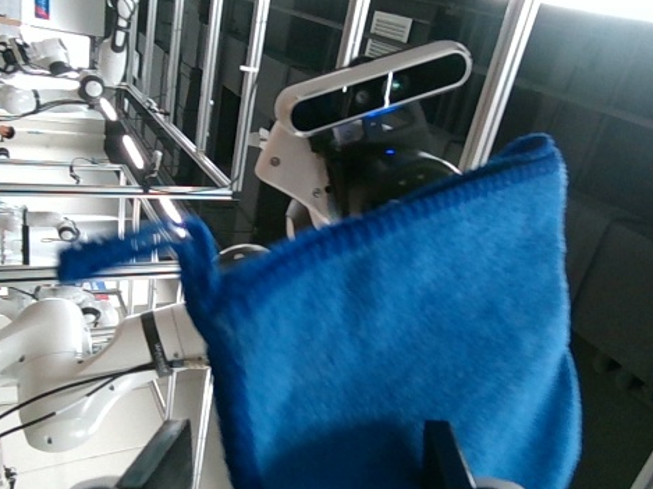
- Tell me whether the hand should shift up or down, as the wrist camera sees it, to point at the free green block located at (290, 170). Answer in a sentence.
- This photo doesn't show any free green block.
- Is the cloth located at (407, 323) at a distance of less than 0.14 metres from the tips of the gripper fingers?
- yes
